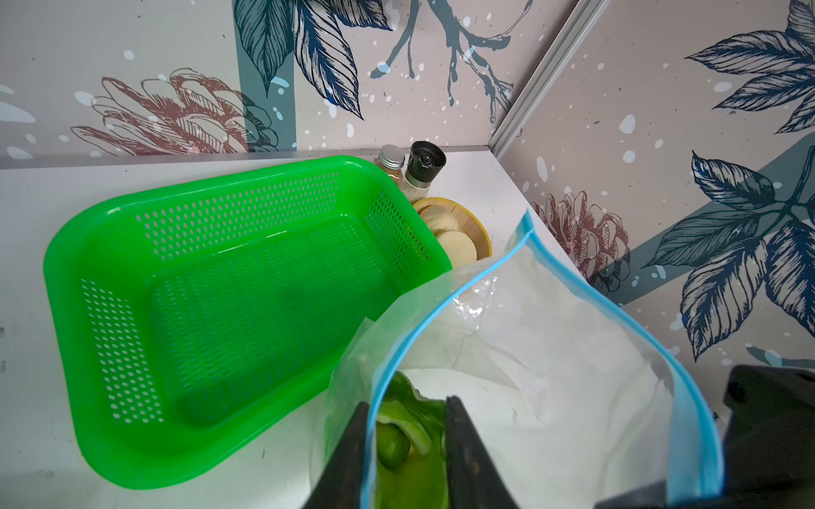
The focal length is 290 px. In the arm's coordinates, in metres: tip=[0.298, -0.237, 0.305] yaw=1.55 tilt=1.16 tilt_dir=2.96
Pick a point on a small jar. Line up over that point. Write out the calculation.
Small jar: at (392, 156)
Spot straight below the gripper: (313, 464)
Error right in the picture: about 0.039 m
Error up in the picture: about 0.375 m
Picture right, in the arm's axes = (cos(yaw), sin(yaw)) = (cos(1.55), sin(1.55)) = (0.021, 1.000)
Picture up, in the arm's axes = (-sin(yaw), cos(yaw)) = (-1.000, 0.021)
Move = error right * picture right + error up * picture up = 0.039 * (0.021, 1.000) + 0.375 * (-1.000, 0.021) = (-0.374, 0.047) m
Goal = tip + move = (0.298, -0.237) + (-0.374, 0.047) = (-0.076, -0.190) m
Distance to move = sqrt((-0.374)^2 + 0.047^2) = 0.377 m
Lined up already (within 0.02 m)? 0.377 >= 0.02, so no
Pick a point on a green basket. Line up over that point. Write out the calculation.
Green basket: at (216, 285)
Spot straight below the gripper: (313, 464)
Error right in the picture: about -0.157 m
Error up in the picture: about 0.177 m
Picture right, in the arm's axes = (cos(yaw), sin(yaw)) = (cos(1.55), sin(1.55)) = (0.021, 1.000)
Picture up, in the arm's axes = (-sin(yaw), cos(yaw)) = (-1.000, 0.021)
Move = error right * picture right + error up * picture up = -0.157 * (0.021, 1.000) + 0.177 * (-1.000, 0.021) = (-0.180, -0.153) m
Goal = tip + move = (0.298, -0.237) + (-0.180, -0.153) = (0.118, -0.390) m
Distance to move = sqrt((-0.180)^2 + (-0.153)^2) = 0.236 m
Lined up already (within 0.02 m)? 0.236 >= 0.02, so no
